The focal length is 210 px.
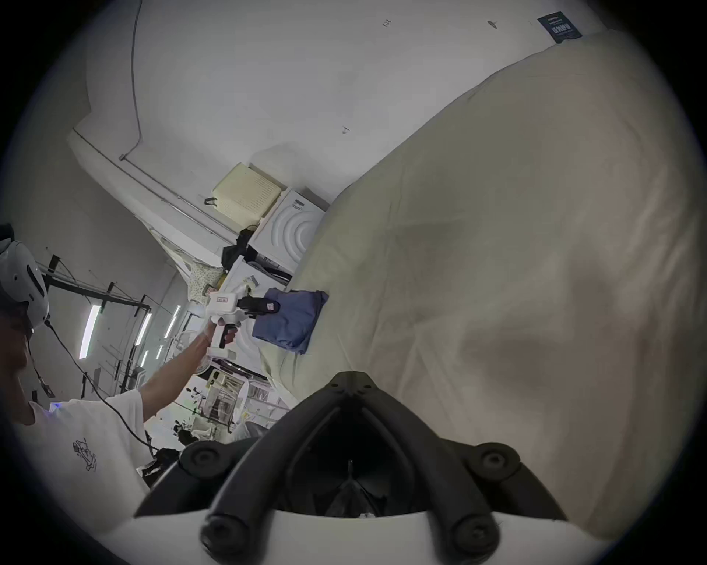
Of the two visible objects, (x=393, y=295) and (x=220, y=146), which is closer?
(x=393, y=295)

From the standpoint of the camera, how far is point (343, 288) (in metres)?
0.443

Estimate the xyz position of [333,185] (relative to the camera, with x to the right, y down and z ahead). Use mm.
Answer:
(-142, -705, 1399)

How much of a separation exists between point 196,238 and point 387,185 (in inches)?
79.94

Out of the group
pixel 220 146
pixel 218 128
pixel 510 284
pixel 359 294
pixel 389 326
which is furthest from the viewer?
pixel 220 146

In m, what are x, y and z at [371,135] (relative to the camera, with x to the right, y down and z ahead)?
(0.098, -0.809, 0.963)

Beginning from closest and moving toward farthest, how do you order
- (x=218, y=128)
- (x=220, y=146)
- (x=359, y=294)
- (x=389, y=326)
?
(x=389, y=326) < (x=359, y=294) < (x=218, y=128) < (x=220, y=146)

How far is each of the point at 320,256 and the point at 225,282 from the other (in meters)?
0.691

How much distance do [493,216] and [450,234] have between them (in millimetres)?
61

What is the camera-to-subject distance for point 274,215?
51.26 inches

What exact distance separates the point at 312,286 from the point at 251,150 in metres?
1.386

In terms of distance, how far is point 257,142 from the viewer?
1218mm

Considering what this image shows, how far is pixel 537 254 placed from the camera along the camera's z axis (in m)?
0.133

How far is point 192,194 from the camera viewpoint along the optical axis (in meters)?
1.699

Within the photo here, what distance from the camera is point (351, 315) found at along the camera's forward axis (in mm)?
357

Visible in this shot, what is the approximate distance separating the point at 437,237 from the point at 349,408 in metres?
0.243

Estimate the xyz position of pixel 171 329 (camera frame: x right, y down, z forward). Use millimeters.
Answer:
(-4822, 1241, 4092)

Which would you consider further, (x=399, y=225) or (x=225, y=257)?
(x=225, y=257)

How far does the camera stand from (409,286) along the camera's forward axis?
0.263 meters

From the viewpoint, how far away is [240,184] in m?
1.339

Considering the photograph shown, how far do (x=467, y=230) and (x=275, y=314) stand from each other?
1.718 ft

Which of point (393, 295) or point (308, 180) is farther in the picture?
point (308, 180)

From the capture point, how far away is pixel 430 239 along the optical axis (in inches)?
10.75
